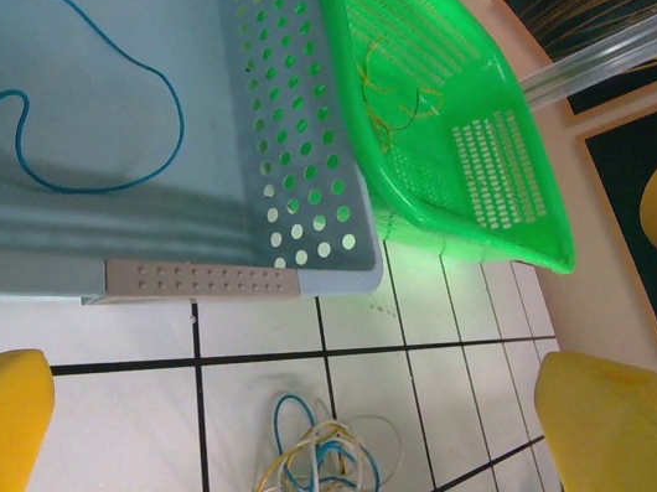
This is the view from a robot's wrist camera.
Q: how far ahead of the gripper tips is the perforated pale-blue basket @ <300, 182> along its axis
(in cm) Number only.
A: 18.2
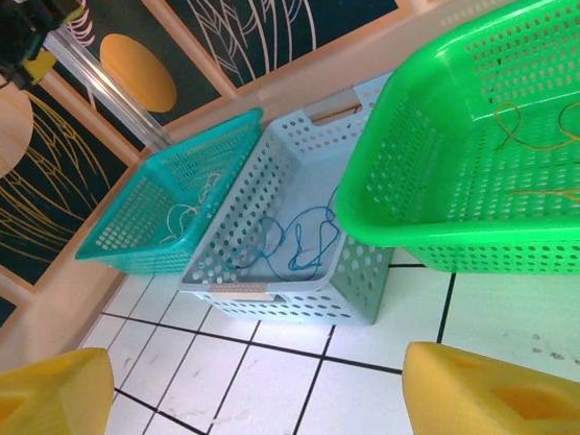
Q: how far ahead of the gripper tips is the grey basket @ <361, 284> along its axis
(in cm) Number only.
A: 21.9
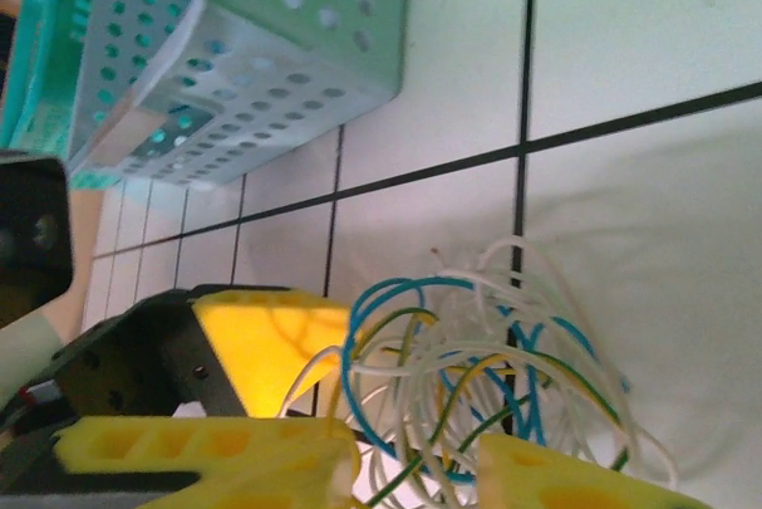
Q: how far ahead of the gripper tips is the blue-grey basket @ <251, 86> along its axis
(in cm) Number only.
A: 13.2
